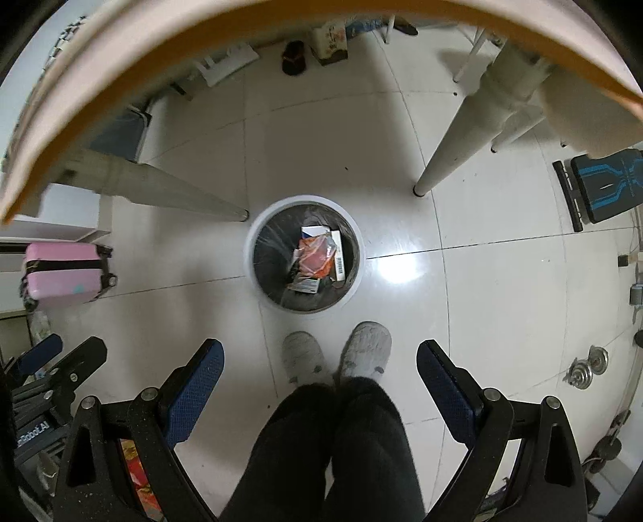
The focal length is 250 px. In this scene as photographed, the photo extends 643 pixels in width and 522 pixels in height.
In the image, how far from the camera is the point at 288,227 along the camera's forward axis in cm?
57.6

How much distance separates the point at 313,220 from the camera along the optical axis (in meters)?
0.577

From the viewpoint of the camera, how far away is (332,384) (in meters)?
0.672

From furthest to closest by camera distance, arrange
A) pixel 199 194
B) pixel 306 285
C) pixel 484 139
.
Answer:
pixel 306 285 → pixel 199 194 → pixel 484 139

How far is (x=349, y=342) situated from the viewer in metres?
0.709

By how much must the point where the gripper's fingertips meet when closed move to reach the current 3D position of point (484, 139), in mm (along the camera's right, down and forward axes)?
(244, -233, 138)

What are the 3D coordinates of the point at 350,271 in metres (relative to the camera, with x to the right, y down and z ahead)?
(0.070, 0.000, 0.552)

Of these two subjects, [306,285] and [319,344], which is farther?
[319,344]

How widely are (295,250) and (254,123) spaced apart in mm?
525

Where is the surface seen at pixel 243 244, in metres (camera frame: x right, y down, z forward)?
(-0.238, -0.086, 0.753)

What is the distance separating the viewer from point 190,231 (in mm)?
782

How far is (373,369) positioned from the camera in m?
0.622

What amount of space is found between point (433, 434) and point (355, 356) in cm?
46.7

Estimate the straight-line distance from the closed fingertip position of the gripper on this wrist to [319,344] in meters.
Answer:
0.616

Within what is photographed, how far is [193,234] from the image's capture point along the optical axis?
0.780 metres

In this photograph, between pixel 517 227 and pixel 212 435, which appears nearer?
pixel 517 227

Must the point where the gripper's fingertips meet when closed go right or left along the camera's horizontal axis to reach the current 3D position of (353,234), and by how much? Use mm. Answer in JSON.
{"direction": "right", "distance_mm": 62}

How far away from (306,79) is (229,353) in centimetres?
102.3

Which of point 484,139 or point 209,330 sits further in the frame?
point 209,330

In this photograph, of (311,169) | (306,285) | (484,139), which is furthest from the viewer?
(311,169)

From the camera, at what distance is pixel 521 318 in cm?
62.1

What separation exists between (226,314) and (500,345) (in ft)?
3.032

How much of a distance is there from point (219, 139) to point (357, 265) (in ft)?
2.363

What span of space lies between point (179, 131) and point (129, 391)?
127.0cm

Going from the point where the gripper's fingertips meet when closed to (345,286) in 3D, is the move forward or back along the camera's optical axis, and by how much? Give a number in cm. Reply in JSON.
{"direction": "forward", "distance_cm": 39.9}

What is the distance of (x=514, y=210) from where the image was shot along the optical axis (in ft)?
2.030

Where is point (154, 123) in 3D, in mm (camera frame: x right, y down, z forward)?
(-780, -699, 819)
